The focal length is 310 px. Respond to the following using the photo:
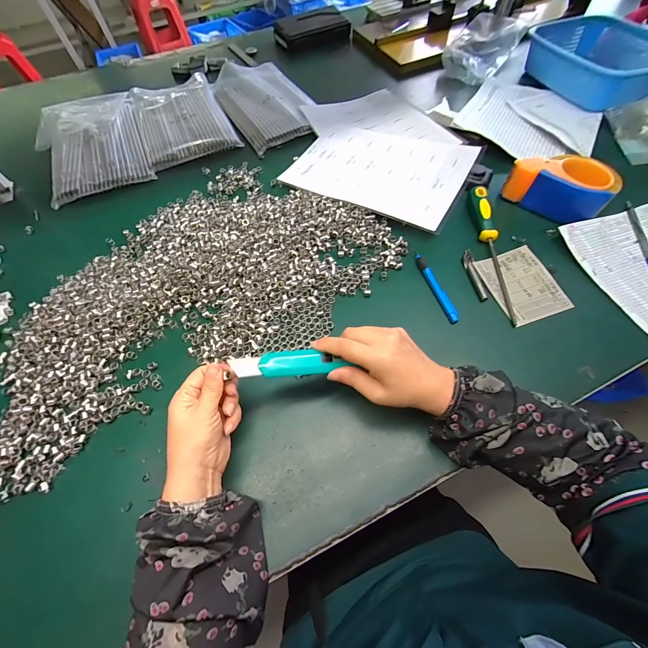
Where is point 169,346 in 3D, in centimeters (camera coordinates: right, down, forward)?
(-20.8, 3.0, 41.4)

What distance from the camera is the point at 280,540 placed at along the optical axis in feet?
0.98

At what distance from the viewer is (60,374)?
0.39 m

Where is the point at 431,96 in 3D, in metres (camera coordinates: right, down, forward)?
(0.295, -0.627, 0.838)

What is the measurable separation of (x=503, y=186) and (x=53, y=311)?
2.370ft

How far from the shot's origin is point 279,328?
40.8 cm

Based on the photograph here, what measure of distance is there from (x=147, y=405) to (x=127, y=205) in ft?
1.34

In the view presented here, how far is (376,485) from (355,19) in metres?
1.33

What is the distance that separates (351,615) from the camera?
1.253 feet

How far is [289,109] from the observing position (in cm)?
66.6

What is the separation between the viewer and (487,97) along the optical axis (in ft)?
2.29

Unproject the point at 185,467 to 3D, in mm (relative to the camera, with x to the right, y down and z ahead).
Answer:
(-121, 126, 271)

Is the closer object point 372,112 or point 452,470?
point 452,470

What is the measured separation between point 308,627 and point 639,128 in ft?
3.38

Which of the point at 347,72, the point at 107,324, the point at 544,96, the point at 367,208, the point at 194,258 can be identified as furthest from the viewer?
the point at 347,72

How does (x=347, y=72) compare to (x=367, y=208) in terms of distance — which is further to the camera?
(x=347, y=72)

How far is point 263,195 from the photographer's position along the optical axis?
551 mm

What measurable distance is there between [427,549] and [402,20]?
130.5 centimetres

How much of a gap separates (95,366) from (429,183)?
56.9 centimetres

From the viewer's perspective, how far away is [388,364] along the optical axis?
0.28 metres

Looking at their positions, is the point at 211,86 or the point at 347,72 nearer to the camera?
the point at 211,86

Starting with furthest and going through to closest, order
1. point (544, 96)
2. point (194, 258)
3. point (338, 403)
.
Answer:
1. point (544, 96)
2. point (194, 258)
3. point (338, 403)

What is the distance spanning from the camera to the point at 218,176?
0.58 metres
